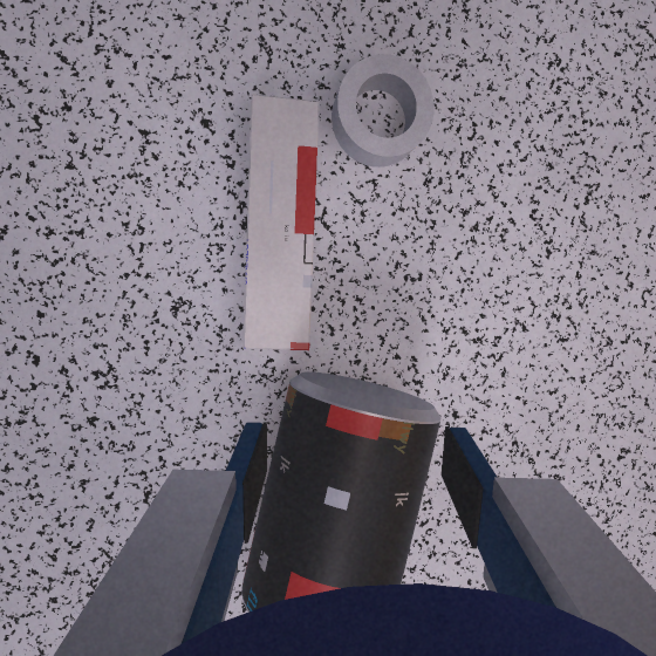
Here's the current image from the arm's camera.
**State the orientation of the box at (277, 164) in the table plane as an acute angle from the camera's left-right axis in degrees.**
88°

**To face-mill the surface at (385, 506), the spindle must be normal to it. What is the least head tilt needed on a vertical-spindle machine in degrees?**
16°

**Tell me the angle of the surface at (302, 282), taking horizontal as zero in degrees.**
0°

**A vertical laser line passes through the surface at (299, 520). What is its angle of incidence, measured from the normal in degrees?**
39°

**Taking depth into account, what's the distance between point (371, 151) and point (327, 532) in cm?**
18.1 cm

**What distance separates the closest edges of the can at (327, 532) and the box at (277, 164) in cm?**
1.1 cm

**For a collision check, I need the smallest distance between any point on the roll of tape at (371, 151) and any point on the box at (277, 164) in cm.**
0.9 cm

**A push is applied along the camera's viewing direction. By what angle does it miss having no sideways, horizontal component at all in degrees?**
9°

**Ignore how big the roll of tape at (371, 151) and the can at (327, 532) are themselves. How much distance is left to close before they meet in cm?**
11.6 cm

